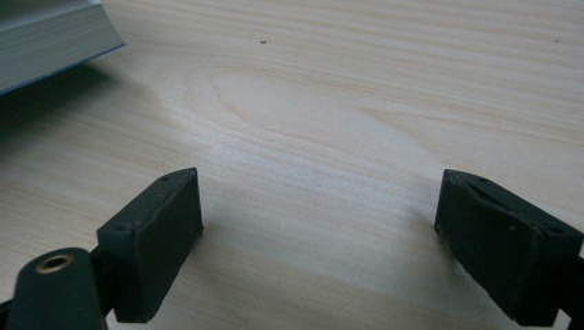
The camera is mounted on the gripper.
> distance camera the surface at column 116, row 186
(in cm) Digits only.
11.0
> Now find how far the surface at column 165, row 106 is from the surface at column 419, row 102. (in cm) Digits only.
11.0
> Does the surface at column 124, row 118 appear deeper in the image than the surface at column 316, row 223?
yes
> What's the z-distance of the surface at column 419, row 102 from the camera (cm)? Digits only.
13.0
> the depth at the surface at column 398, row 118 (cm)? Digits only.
12.6
